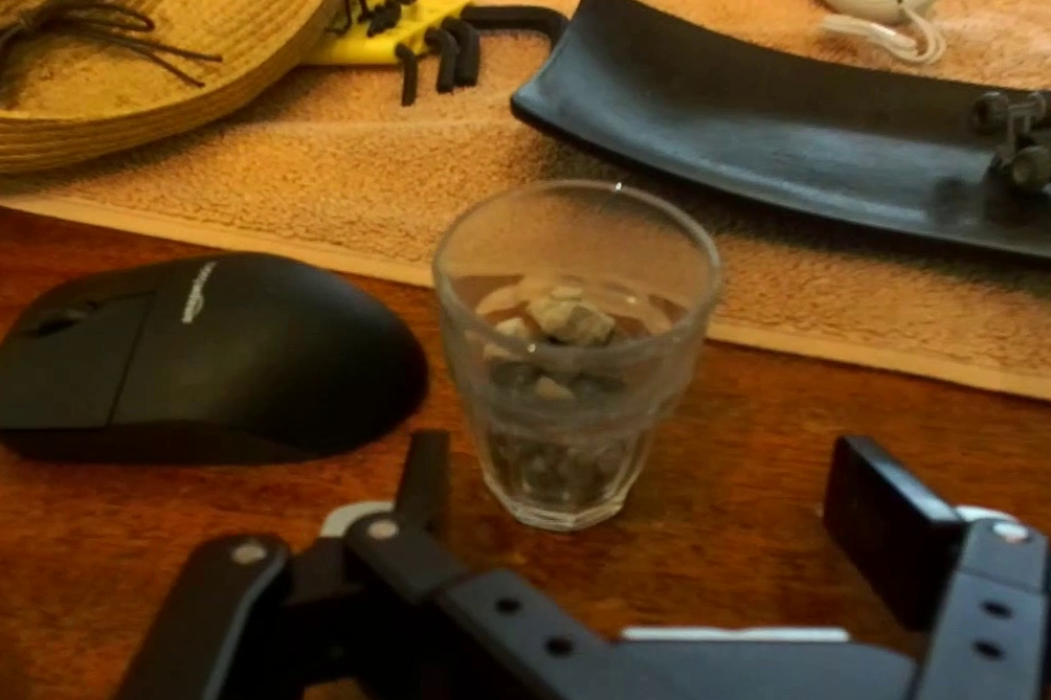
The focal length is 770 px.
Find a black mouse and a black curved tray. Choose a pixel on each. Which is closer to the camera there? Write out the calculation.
Black mouse: at (211, 359), depth ≈ 17.1 cm
Black curved tray: at (840, 142), depth ≈ 26.1 cm
Depths: 17.1 < 26.1
Closer to the camera: black mouse
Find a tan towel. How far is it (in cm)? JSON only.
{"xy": [333, 176], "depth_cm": 26.3}
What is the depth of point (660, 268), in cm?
14.8
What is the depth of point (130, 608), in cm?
15.9
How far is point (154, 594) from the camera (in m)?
0.162
